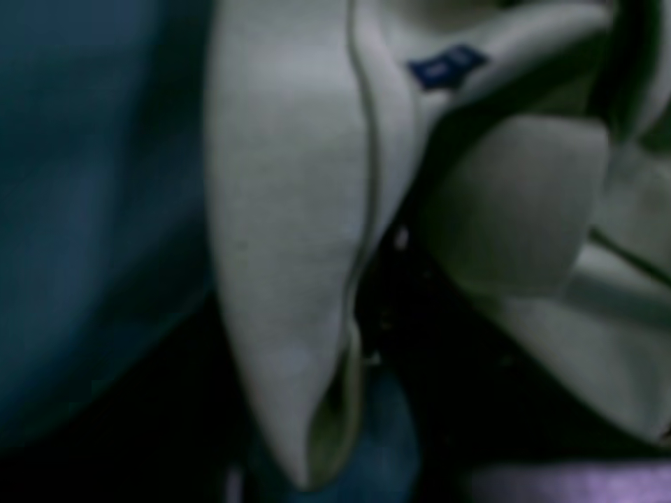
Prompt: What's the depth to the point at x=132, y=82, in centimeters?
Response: The depth is 9.7 centimeters.

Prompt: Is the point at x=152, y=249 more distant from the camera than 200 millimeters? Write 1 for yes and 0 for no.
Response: 0

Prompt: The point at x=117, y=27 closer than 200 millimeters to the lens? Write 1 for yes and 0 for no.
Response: 1

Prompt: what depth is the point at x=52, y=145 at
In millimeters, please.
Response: 93 millimeters from the camera.

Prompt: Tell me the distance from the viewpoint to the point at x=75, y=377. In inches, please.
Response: That's 3.9 inches.

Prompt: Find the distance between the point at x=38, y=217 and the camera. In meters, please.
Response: Estimated at 0.093 meters.

